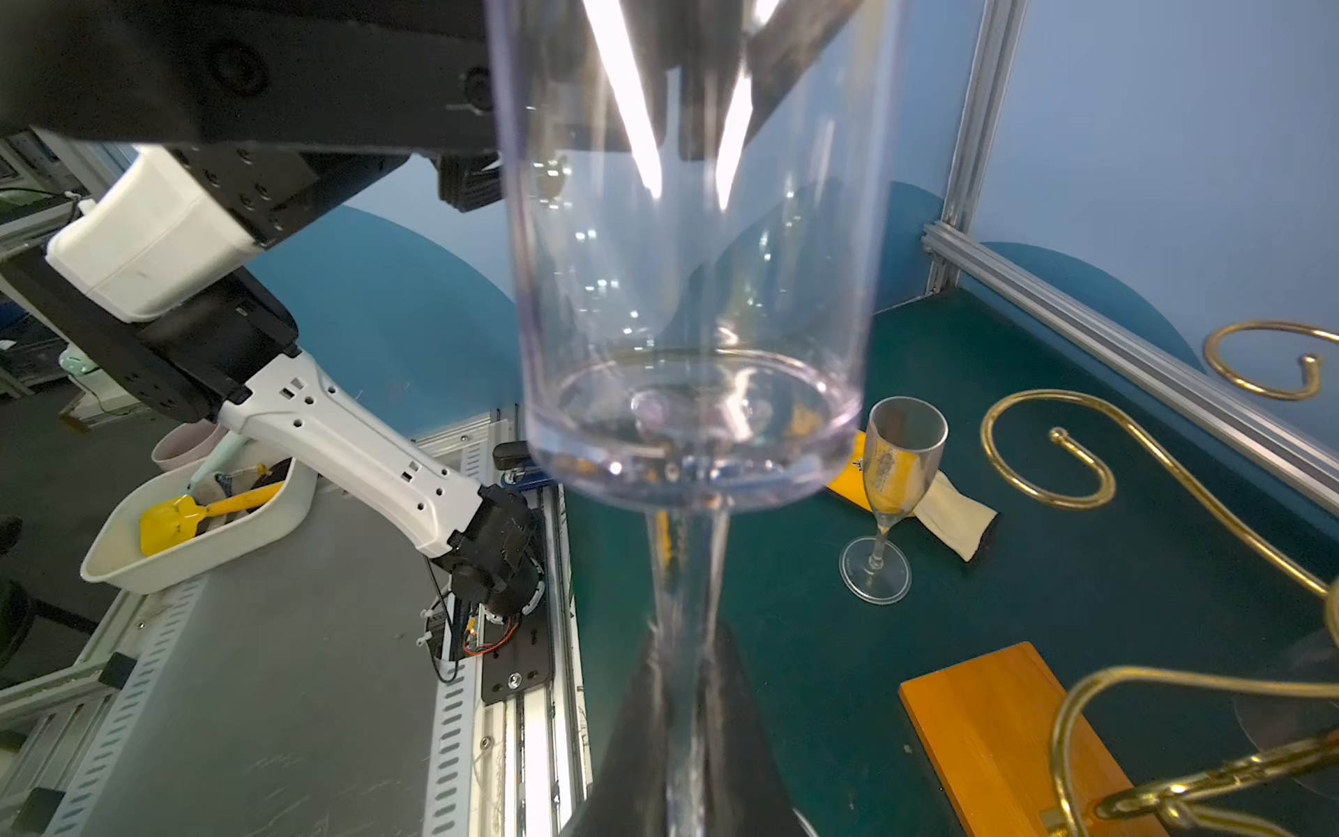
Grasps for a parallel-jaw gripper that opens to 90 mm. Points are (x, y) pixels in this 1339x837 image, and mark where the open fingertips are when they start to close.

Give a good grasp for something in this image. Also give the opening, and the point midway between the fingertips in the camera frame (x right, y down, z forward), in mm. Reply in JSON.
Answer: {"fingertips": [[852, 436], [955, 462]], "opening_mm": 76, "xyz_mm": [187, 44, 381]}

